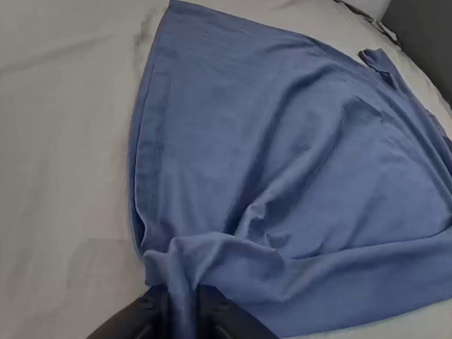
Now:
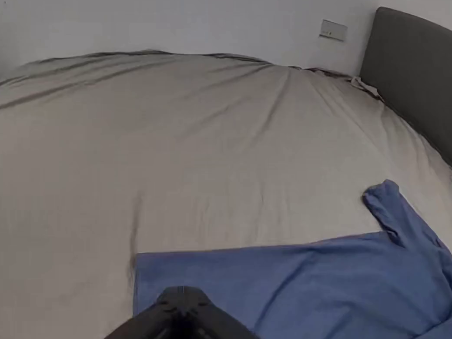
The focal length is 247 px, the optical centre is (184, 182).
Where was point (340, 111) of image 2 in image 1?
[358, 29]
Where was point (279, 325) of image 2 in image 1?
[302, 116]
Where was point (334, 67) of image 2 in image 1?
[357, 5]
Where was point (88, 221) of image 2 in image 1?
[97, 12]
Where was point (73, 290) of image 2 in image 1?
[67, 48]
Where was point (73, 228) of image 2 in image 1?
[80, 15]
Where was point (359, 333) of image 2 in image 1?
[387, 166]
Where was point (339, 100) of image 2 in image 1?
[359, 24]
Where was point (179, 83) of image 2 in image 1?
out of view
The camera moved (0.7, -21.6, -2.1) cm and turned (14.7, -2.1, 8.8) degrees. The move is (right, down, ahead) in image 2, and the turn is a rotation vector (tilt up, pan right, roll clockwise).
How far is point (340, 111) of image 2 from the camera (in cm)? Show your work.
Match in image 1: (358, 29)
Lens distortion: too large to triangulate
Depth by eye ≈ 79.0 cm
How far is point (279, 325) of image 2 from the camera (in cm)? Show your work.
Match in image 1: (302, 116)
Lens distortion: too large to triangulate
Depth by eye ≈ 27.6 cm
